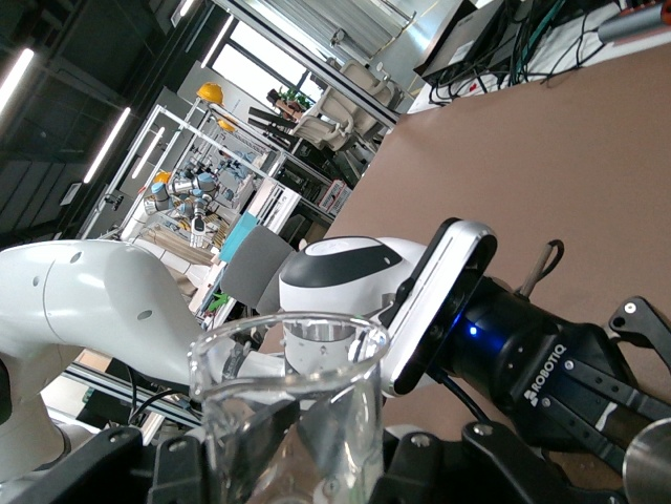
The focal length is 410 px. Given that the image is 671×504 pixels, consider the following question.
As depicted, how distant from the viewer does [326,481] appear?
9.7 centimetres

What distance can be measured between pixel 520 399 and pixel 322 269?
167 mm

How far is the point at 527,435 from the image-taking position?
23.5cm

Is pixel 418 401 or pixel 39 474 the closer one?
pixel 418 401

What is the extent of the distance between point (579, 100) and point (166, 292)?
23.24 inches

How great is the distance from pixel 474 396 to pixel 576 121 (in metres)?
0.391

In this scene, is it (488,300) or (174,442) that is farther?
(488,300)

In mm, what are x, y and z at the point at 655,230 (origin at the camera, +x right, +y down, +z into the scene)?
(295, -22, 372)

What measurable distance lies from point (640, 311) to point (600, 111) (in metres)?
0.400

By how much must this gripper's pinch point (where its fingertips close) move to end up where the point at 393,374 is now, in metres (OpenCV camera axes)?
(0.042, 0.008, 0.063)

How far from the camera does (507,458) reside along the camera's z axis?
92mm

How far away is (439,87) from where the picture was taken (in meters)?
1.052

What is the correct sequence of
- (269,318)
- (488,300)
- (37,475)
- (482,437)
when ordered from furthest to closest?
(37,475)
(488,300)
(269,318)
(482,437)

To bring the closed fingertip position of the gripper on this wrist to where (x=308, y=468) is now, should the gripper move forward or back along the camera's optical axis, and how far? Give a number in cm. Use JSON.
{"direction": "back", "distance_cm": 6.7}

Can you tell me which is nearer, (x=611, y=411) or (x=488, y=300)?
(x=611, y=411)

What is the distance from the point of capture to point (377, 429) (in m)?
0.109

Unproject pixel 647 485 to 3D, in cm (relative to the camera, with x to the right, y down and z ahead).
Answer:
(11.2, 8.4, 14.6)

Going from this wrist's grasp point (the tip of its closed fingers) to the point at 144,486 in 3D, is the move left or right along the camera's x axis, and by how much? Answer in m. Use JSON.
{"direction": "left", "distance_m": 0.037}

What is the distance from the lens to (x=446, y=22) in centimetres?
118.3

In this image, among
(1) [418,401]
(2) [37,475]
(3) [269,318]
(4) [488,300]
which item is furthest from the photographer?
(2) [37,475]

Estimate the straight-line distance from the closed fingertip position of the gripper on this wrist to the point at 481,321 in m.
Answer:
0.131

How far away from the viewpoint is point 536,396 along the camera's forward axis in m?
0.228

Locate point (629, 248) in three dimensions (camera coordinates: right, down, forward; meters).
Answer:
(0.280, -0.005, 0.385)

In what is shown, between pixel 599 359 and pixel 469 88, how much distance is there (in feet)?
2.784

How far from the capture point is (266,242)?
7.103 feet

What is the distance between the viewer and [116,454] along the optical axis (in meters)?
0.098

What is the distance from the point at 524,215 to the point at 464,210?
14.1cm
